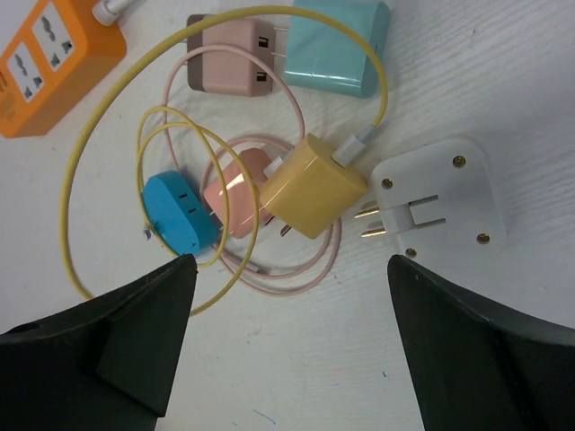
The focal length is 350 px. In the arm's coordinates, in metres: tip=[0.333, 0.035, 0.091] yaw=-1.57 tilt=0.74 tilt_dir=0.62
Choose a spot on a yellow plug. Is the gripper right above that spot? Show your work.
Yellow plug: pixel (310, 190)
Going straight down, the gripper lands at: (352, 218)
Offset right in the picture ~ -0.012 m
Offset up in the picture ~ 0.023 m
Picture right, in the arm's axes = (cos(yaw), sin(yaw)) = (cos(-1.57), sin(-1.57)) = (0.001, -1.000)
Picture up, in the arm's axes = (-sin(yaw), cos(yaw)) = (1.000, 0.001)
Move = offset right * picture right + offset up * picture up = -0.012 * (0.001, -1.000) + 0.023 * (1.000, 0.001) = (0.023, 0.012) m
Goal = tip + move = (0.333, 0.035) + (0.023, 0.012) = (0.356, 0.047) m
Distance to move = sqrt(0.023**2 + 0.012**2) = 0.026 m
Lined up (within 0.02 m)? 0.026 >= 0.02, so no
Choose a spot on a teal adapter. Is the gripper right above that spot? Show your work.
Teal adapter: pixel (324, 60)
Going straight down, the gripper lands at: (352, 218)
Offset right in the picture ~ -0.008 m
Offset up in the picture ~ 0.086 m
Picture right, in the arm's axes = (cos(yaw), sin(yaw)) = (cos(-1.57), sin(-1.57)) = (0.001, -1.000)
Picture up, in the arm's axes = (-sin(yaw), cos(yaw)) = (1.000, 0.001)
Move = offset right * picture right + offset up * picture up = -0.008 * (0.001, -1.000) + 0.086 * (1.000, 0.001) = (0.086, 0.008) m
Goal = tip + move = (0.333, 0.035) + (0.086, 0.008) = (0.419, 0.043) m
Distance to move = sqrt(0.086**2 + 0.008**2) = 0.086 m
Lined up (within 0.02 m)? 0.086 >= 0.02, so no
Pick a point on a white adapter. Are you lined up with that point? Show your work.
White adapter: pixel (437, 210)
Going straight down, the gripper lands at: (352, 218)
Offset right in the picture ~ 0.049 m
Offset up in the picture ~ 0.015 m
Picture right, in the arm's axes = (cos(yaw), sin(yaw)) = (cos(-1.57), sin(-1.57)) = (0.001, -1.000)
Picture up, in the arm's axes = (-sin(yaw), cos(yaw)) = (1.000, 0.001)
Move = offset right * picture right + offset up * picture up = 0.049 * (0.001, -1.000) + 0.015 * (1.000, 0.001) = (0.015, -0.049) m
Goal = tip + move = (0.333, 0.035) + (0.015, -0.049) = (0.348, -0.014) m
Distance to move = sqrt(0.015**2 + (-0.049)**2) = 0.051 m
Lined up (within 0.02 m)? 0.051 >= 0.02, so no
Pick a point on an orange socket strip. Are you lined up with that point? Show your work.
Orange socket strip: pixel (60, 53)
Going straight down, the gripper lands at: (352, 218)
Offset right in the picture ~ -0.205 m
Offset up in the picture ~ 0.103 m
Picture right, in the arm's axes = (cos(yaw), sin(yaw)) = (cos(-1.57), sin(-1.57)) = (0.001, -1.000)
Picture up, in the arm's axes = (-sin(yaw), cos(yaw)) = (1.000, 0.001)
Move = offset right * picture right + offset up * picture up = -0.205 * (0.001, -1.000) + 0.103 * (1.000, 0.001) = (0.103, 0.205) m
Goal = tip + move = (0.333, 0.035) + (0.103, 0.205) = (0.436, 0.240) m
Distance to move = sqrt(0.103**2 + 0.205**2) = 0.229 m
Lined up (within 0.02 m)? 0.229 >= 0.02, so no
